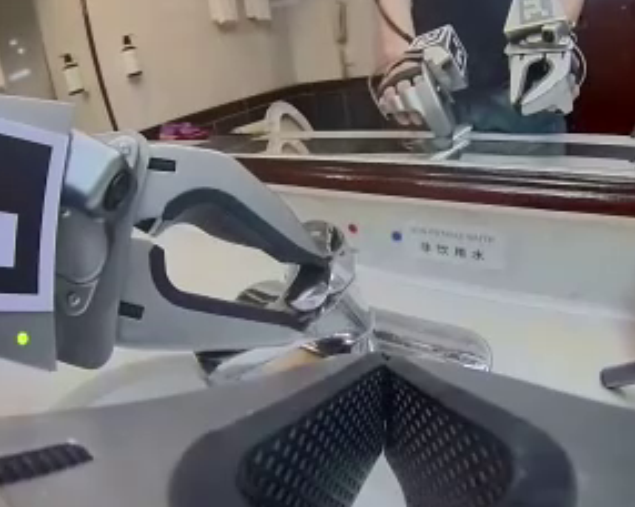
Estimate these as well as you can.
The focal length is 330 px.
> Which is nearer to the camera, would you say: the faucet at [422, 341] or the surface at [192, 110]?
The faucet at [422, 341] is in front.
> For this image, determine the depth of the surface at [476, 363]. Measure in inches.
I'd estimate 9.8 inches.
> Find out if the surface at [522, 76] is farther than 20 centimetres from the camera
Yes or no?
yes
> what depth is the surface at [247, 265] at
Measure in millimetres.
Approximately 461 millimetres.
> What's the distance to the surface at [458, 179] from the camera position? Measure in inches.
That's 10.3 inches.
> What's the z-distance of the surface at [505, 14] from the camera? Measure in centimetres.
Roughly 53.9 centimetres from the viewpoint.
